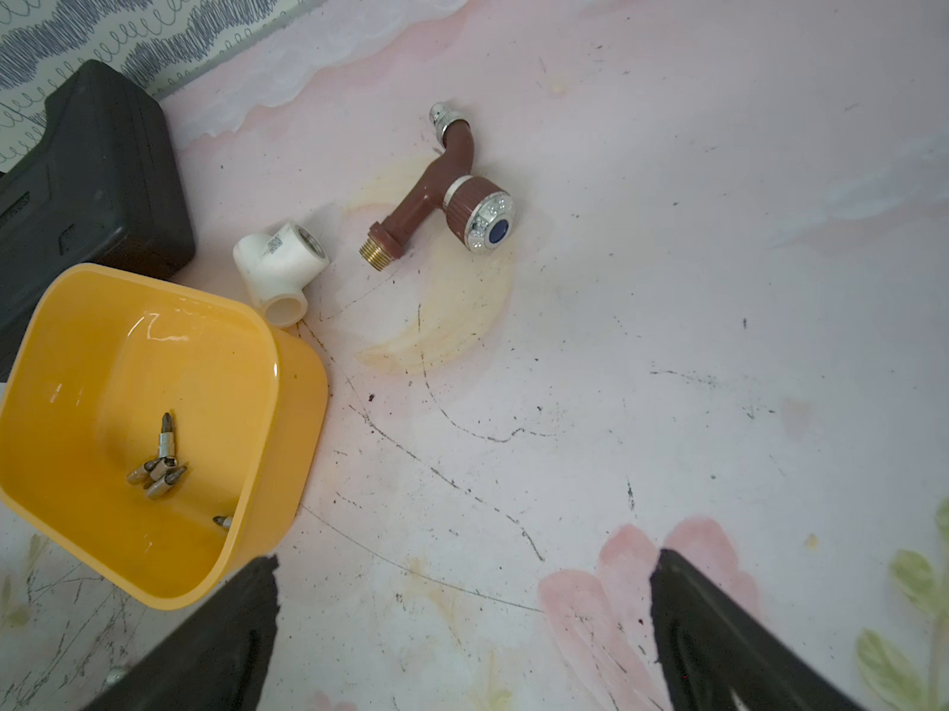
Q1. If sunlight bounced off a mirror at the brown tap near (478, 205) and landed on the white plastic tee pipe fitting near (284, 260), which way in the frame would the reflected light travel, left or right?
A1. left

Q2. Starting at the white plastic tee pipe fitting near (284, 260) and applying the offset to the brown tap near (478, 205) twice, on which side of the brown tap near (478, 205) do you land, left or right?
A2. right

